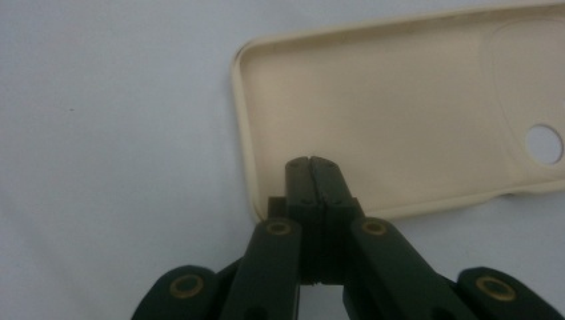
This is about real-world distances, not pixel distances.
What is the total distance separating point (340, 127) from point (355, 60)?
3.3 cm

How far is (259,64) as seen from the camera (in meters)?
0.130

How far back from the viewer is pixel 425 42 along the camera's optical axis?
5.27 inches

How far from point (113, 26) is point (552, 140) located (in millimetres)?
201

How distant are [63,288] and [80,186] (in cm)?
4.0

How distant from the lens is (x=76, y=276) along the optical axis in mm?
114

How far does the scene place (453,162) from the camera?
4.82 inches

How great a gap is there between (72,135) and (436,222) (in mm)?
157

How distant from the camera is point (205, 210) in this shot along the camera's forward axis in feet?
0.390

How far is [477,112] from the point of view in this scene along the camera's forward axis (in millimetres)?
127

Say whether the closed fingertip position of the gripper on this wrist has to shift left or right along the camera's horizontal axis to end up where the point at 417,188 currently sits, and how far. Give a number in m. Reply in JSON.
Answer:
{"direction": "right", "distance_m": 0.047}

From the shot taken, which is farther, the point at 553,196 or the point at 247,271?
the point at 553,196

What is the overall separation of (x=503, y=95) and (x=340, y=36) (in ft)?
0.253

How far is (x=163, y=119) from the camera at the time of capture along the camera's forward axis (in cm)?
12.5

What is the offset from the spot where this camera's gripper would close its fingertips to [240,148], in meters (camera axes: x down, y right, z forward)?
(-0.011, -0.026, 0.011)

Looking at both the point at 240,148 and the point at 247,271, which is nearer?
the point at 247,271

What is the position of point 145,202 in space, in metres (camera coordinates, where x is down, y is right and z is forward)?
(0.017, -0.056, 0.119)

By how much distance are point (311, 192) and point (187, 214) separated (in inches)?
2.46

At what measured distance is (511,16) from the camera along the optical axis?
0.447ft

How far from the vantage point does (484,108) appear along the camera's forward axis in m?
0.127

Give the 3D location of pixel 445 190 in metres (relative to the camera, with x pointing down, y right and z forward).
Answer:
(0.013, 0.068, 0.120)

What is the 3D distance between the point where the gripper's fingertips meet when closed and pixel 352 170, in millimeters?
23

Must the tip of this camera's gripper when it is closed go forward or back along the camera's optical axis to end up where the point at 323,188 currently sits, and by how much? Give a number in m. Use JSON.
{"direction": "back", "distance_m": 0.032}

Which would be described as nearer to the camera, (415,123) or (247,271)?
(247,271)

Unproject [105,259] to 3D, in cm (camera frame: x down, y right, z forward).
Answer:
(4.0, -7.1, 11.5)
